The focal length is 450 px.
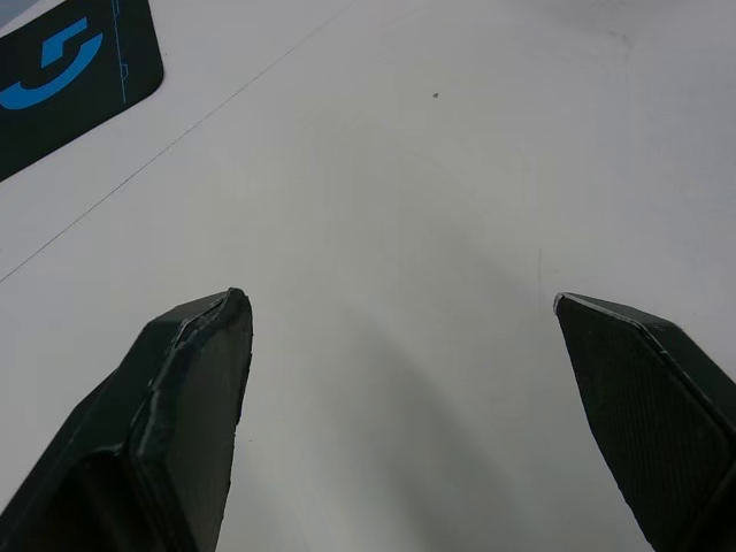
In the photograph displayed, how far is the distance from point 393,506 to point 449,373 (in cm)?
4.8

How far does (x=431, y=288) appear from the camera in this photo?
0.594 feet

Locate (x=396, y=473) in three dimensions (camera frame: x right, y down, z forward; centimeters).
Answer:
(1.3, 6.6, 14.9)

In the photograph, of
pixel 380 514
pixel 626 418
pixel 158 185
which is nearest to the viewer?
pixel 626 418

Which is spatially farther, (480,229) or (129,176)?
(129,176)

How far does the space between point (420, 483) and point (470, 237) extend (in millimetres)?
98

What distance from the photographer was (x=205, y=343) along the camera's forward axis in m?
0.068

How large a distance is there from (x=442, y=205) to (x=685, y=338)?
14.0cm

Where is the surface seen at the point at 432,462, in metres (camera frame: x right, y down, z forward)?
(0.025, 0.062, 0.146)

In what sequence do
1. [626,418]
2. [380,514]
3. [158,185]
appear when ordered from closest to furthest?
[626,418] < [380,514] < [158,185]

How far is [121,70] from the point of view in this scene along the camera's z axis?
1.170 feet

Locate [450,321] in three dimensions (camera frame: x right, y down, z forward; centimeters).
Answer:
(3.6, 1.7, 17.0)

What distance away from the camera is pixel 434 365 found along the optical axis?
164 mm

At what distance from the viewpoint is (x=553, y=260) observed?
16.8 cm

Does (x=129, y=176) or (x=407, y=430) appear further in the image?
(x=129, y=176)

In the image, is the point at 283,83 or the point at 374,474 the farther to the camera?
the point at 283,83

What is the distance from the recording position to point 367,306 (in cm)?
18.7

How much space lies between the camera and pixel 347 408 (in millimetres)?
166

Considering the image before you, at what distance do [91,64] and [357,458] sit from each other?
0.399 metres

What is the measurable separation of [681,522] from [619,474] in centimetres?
1.6

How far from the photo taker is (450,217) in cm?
19.5

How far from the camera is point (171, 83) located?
1.091 feet

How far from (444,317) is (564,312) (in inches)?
3.03
